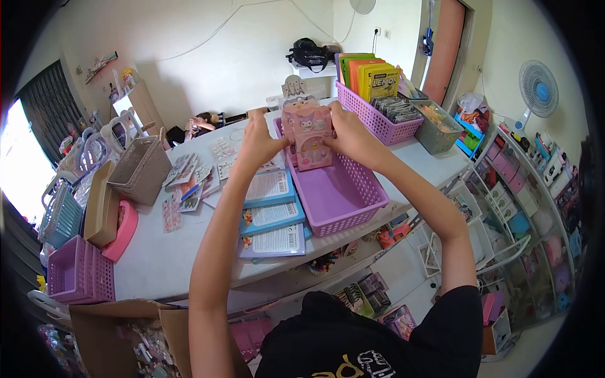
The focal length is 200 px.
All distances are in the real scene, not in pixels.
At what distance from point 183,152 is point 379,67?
0.520 meters

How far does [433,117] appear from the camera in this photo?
0.384m

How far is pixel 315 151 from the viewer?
13.85 inches

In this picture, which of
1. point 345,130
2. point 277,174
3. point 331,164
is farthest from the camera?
point 331,164

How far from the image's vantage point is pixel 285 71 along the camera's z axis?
6.634 ft

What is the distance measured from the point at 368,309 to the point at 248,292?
0.869 meters

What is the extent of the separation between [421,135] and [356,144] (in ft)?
0.944

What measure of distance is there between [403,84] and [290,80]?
1.201 feet

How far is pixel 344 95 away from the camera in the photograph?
480 mm

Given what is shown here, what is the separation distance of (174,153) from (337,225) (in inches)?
17.16

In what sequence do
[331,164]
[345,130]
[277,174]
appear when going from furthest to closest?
1. [331,164]
2. [277,174]
3. [345,130]

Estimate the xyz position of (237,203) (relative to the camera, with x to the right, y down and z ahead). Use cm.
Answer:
(-7.6, 2.4, 23.6)

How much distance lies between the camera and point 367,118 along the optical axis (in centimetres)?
43.2

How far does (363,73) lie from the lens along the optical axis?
36.8 centimetres

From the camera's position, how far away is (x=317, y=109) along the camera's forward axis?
1.001ft

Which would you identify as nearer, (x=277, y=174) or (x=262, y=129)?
(x=262, y=129)

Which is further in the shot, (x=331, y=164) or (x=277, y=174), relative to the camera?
(x=331, y=164)

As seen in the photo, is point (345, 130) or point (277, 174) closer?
point (345, 130)

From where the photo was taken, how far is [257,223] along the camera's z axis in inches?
10.72

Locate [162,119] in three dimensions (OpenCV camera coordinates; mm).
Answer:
(-1689, -807, 1883)

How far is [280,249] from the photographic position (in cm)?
26.4

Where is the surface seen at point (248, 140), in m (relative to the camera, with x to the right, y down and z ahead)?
(-0.068, -0.060, 0.257)

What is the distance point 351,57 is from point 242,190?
415 millimetres
